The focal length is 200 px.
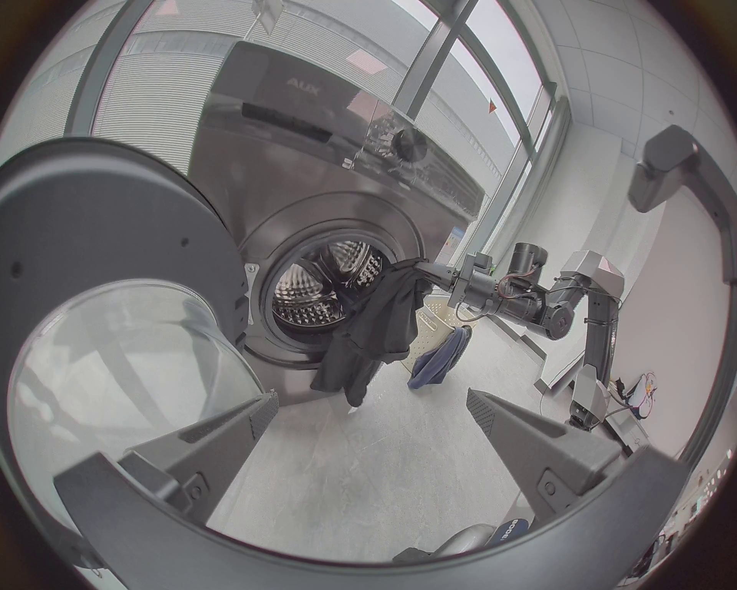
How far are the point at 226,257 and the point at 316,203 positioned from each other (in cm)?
15.9

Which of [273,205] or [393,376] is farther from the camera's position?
[393,376]

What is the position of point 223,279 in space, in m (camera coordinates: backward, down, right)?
(-0.197, -0.017, -0.165)

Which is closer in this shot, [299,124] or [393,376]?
[299,124]

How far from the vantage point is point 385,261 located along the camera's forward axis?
1.529 ft

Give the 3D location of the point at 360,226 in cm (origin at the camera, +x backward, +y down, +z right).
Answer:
(-35.2, -12.5, -1.3)

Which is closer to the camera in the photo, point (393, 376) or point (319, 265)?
point (319, 265)

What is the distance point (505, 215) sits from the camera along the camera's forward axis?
178.4 centimetres

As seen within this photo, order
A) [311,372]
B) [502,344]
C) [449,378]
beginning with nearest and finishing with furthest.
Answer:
[311,372], [449,378], [502,344]

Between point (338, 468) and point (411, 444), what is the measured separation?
30.5cm

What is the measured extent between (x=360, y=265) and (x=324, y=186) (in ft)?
1.755

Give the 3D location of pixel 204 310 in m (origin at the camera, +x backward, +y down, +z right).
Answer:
(-0.173, 0.016, -0.173)

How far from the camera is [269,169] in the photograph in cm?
21.9

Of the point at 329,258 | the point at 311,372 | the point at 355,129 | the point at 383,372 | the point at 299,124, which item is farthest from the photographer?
the point at 383,372

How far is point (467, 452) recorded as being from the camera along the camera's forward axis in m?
0.678

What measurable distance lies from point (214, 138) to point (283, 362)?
477 mm

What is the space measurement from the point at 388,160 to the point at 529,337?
9.452 ft

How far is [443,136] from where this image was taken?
3.561 feet

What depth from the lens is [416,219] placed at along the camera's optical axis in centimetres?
38.7

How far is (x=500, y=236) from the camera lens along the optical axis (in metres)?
1.852

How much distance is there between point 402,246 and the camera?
428 mm

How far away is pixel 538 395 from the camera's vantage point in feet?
4.176

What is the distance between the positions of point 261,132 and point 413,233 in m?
0.333
